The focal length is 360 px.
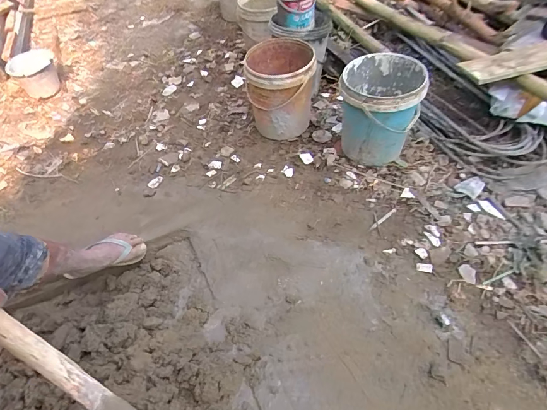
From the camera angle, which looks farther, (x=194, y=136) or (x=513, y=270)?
(x=194, y=136)

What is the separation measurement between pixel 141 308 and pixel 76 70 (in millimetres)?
1934

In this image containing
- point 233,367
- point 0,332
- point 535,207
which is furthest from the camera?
point 535,207

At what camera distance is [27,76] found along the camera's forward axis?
196.1 cm

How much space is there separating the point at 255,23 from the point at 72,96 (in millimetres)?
1177

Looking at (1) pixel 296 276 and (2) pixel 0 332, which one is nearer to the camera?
(2) pixel 0 332

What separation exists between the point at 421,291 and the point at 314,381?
18.91 inches

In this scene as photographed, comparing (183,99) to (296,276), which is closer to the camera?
(296,276)

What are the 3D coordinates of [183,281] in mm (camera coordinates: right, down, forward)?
(-285, 242, 1103)

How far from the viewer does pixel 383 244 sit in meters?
1.336

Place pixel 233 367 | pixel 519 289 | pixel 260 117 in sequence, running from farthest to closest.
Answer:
pixel 260 117 > pixel 519 289 > pixel 233 367

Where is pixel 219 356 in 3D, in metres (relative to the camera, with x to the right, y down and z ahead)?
(-0.141, 0.387, 0.904)

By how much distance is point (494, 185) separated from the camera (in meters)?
1.500

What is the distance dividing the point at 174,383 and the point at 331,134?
129.5 cm

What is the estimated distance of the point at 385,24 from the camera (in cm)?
248.4

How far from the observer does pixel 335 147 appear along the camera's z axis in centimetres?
165.9

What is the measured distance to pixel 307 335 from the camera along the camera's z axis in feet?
3.545

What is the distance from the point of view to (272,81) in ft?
4.828

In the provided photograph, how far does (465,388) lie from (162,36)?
8.708ft

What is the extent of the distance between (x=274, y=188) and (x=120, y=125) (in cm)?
96.0

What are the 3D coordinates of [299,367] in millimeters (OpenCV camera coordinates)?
(71, 455, 1012)

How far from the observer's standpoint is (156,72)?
223.3 cm

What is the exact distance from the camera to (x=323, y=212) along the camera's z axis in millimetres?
1428
